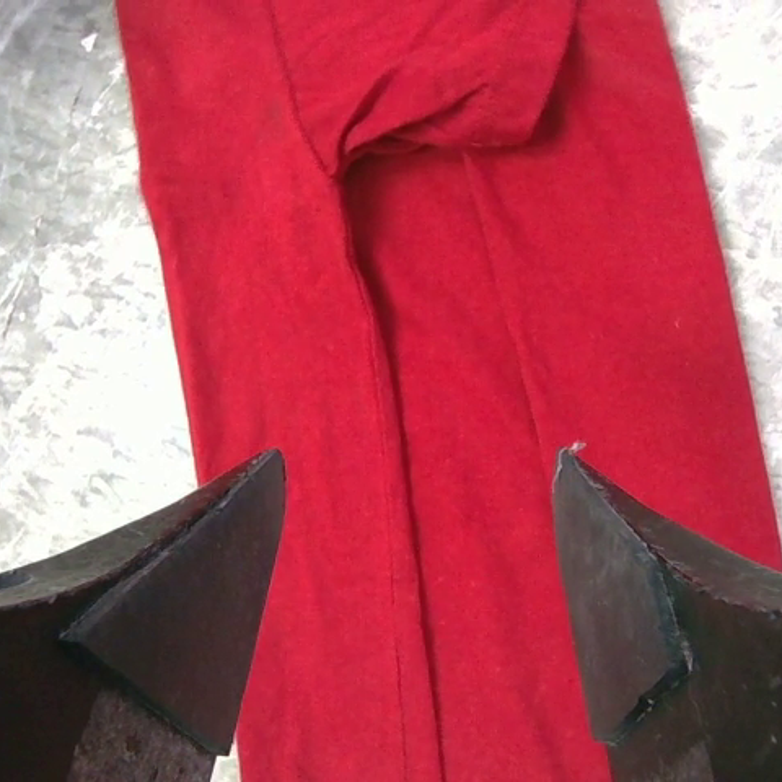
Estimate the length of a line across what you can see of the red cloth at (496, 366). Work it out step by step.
Actual span ≈ 26.4 cm
Edges: (190, 419), (735, 326)
Apparent span = √((735 - 190)² + (419 - 326)²) = 553 px
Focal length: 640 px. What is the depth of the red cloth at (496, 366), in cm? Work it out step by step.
Distance = focal length × actual span / apparent span = 640 × 26.4 / 553 = 30.6 cm
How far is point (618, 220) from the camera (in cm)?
26.9
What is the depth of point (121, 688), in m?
0.07
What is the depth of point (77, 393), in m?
0.37
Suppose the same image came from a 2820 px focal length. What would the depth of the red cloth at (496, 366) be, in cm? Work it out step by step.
Distance = focal length × actual span / apparent span = 2820 × 26.4 / 553 = 134.6 cm
